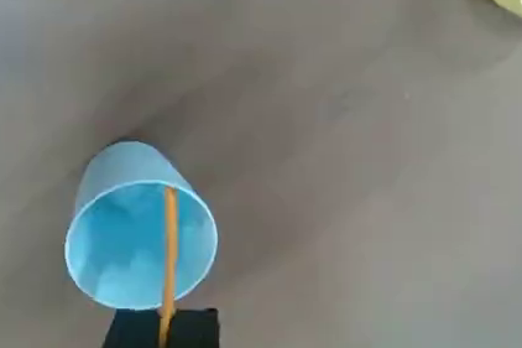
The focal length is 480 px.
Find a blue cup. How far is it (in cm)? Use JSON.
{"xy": [115, 240], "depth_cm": 29.6}
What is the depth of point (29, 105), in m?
0.276
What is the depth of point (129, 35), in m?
0.271
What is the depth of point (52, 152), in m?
0.291
